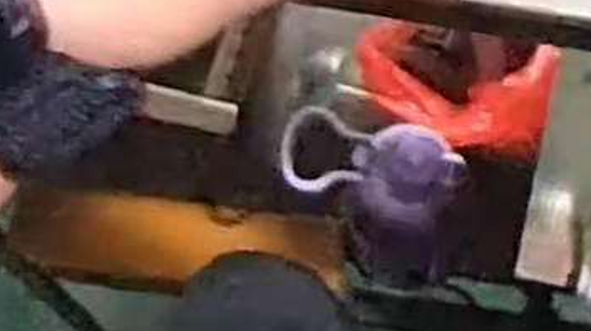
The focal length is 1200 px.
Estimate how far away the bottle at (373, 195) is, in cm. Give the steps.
Edges: (278, 158), (459, 203)
Physical size ≈ 12.9 cm
Apparent size = √((459 − 278)² + (203 − 158)²) = 187 px
Depth = focal length × physical size ÷ apparent size = 1200 × 12.9 ÷ 187 = 82.8 cm
